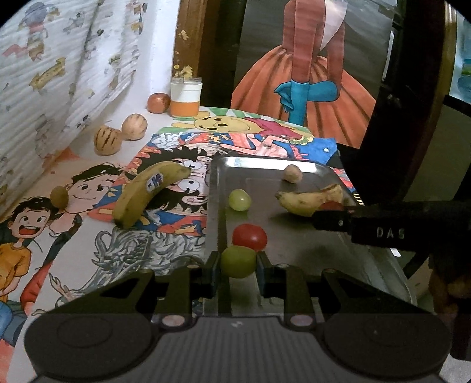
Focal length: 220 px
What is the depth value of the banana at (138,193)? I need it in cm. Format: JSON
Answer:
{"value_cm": 20.8}
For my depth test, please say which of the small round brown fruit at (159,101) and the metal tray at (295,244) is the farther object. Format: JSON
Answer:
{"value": "small round brown fruit"}
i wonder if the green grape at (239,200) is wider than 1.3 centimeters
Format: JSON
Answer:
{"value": true}
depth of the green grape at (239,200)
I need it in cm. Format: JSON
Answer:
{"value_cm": 24.5}
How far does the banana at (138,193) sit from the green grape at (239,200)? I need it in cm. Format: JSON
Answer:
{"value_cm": 11.1}
